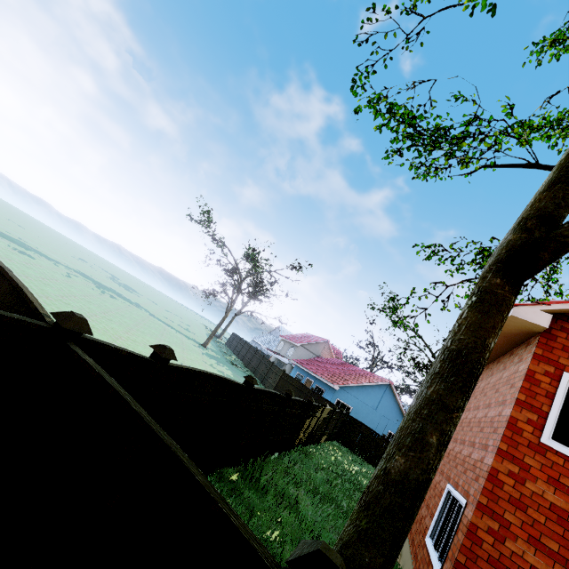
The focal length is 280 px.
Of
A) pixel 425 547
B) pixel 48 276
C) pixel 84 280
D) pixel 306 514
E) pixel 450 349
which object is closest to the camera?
pixel 450 349

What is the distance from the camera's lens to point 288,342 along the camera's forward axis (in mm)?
48375

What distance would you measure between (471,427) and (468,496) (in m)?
2.40

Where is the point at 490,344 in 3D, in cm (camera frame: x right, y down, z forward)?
(281, 82, 388)

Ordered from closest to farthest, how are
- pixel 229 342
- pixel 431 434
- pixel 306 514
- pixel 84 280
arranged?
pixel 431 434 → pixel 306 514 → pixel 84 280 → pixel 229 342

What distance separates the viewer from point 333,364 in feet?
111

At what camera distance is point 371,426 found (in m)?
27.6

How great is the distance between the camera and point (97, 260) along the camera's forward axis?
65250 millimetres

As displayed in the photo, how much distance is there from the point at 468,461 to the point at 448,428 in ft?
13.3

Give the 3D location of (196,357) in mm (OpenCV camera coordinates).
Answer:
(-6536, 5474, 21234)

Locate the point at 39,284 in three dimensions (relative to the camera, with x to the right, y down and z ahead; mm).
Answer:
(-12450, -23, 14461)

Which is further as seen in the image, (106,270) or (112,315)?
(106,270)

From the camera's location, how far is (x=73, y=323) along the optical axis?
9.27 feet

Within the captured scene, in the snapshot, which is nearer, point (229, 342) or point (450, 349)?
point (450, 349)

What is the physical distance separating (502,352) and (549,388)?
234cm

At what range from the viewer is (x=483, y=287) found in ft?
13.6

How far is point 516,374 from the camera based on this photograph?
604 centimetres

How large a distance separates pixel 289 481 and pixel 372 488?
641 centimetres

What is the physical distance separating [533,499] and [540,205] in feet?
16.0

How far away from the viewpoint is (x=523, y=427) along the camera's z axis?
5.28 meters

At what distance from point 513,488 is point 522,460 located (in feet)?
1.67

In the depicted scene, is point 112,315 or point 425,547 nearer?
point 425,547

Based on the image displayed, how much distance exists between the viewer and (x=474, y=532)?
4.90 m
